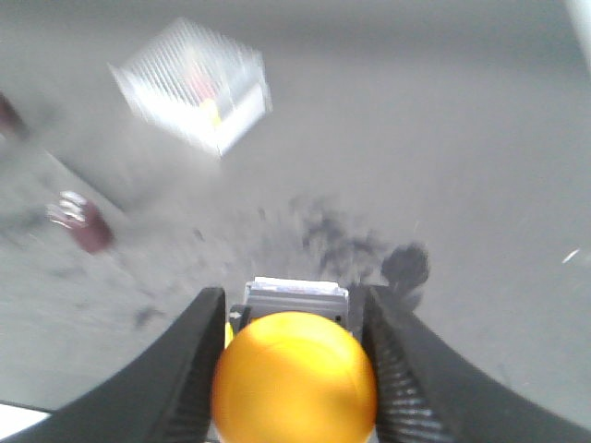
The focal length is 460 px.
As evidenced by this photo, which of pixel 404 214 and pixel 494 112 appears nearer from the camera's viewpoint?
pixel 404 214

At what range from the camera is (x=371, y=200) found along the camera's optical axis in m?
0.475

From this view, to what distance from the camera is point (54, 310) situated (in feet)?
1.301

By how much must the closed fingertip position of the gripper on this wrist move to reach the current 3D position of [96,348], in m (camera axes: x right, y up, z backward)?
(-0.160, -0.085, -0.252)

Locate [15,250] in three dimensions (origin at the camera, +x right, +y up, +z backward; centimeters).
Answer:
(-26.7, -4.3, -44.1)

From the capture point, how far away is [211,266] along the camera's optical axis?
1.392 ft

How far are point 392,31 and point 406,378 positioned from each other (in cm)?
71.0

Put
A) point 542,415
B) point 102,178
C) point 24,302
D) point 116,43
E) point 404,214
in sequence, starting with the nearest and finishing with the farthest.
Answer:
1. point 542,415
2. point 24,302
3. point 404,214
4. point 102,178
5. point 116,43

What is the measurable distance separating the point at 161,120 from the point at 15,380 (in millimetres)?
318

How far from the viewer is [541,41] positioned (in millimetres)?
680

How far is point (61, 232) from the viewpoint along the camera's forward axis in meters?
0.456

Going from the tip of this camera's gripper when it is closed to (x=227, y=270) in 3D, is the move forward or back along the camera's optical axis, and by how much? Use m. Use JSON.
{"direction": "forward", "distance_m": 0.300}

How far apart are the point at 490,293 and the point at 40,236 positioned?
1.394ft

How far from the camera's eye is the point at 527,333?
37.4 cm

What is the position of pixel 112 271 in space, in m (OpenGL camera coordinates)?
(-0.168, -0.061, -0.422)

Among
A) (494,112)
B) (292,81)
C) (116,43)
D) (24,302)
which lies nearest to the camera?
(24,302)

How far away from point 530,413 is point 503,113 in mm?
573

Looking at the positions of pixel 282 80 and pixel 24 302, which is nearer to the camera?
pixel 24 302

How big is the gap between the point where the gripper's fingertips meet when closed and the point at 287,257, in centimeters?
31.0

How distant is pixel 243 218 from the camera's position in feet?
1.518

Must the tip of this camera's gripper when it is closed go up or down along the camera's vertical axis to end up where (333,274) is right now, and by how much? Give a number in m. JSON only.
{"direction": "down", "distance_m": 0.033}

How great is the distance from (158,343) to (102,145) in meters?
0.510

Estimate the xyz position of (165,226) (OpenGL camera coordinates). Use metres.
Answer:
(-0.129, -0.021, -0.457)

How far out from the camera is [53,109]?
0.596m

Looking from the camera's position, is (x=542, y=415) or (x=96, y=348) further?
(x=96, y=348)

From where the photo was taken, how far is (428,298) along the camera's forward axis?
0.398 metres

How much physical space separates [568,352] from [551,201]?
0.167m
